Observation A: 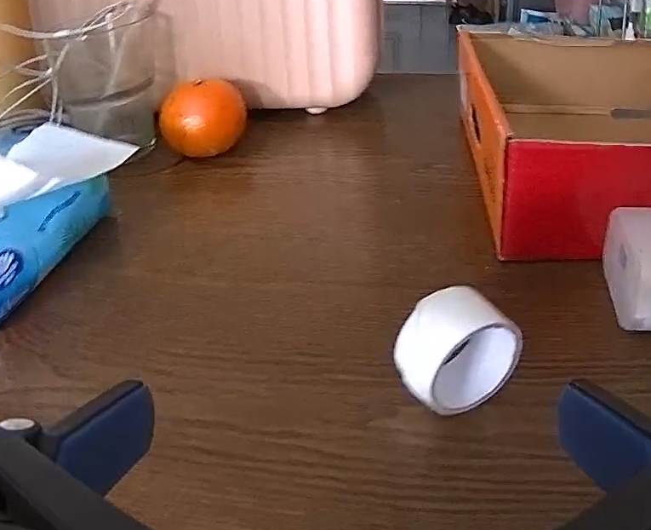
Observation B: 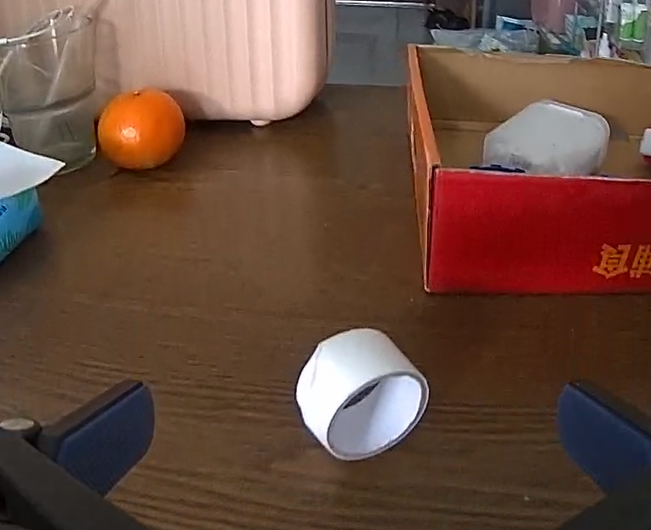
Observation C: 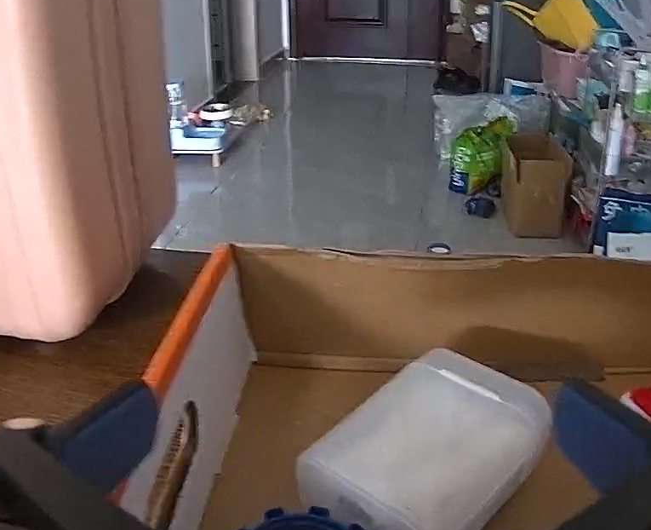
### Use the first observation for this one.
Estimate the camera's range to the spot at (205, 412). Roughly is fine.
Around 25 cm.

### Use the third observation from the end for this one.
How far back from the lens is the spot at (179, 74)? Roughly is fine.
Roughly 50 cm.

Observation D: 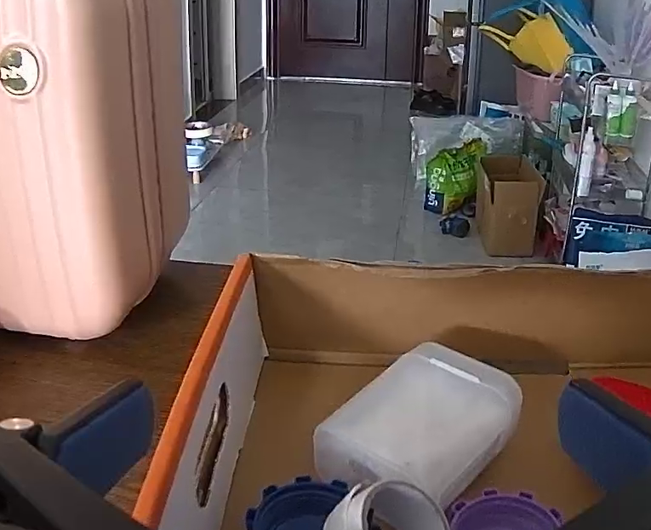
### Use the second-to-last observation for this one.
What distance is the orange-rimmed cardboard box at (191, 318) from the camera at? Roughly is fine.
It's roughly 24 cm from the lens.

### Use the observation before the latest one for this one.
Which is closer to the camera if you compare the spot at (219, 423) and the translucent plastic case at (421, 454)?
The translucent plastic case at (421, 454) sits closer.

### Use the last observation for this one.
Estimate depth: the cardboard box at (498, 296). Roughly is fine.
Roughly 34 cm from the viewpoint.

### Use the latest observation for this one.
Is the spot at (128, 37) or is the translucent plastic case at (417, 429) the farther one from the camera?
That's the spot at (128, 37).

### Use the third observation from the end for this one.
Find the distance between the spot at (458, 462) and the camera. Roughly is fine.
Roughly 23 cm from the viewpoint.

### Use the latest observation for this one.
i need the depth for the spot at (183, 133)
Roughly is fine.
It's 42 cm away.

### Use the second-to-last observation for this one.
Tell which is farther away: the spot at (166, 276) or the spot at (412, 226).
The more distant is the spot at (412, 226).

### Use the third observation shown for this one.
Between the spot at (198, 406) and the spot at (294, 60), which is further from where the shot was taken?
The spot at (294, 60), by depth.

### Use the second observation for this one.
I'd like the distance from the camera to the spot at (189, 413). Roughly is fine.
The camera is 26 cm from the spot at (189, 413).

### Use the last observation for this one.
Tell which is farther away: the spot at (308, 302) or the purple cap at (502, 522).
The spot at (308, 302), I'd say.

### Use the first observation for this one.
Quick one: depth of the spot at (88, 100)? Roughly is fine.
Depth: 44 cm.

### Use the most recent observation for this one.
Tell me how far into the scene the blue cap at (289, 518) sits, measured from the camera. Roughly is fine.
Its depth is about 25 cm.

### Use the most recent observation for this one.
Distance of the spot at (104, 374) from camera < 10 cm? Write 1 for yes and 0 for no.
0

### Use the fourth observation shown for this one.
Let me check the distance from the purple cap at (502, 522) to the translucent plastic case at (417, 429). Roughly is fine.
Roughly 6 cm in a straight line.

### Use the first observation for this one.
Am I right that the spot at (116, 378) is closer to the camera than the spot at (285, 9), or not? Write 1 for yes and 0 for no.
1

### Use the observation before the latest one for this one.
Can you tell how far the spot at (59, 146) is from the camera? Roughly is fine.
Depth: 27 cm.

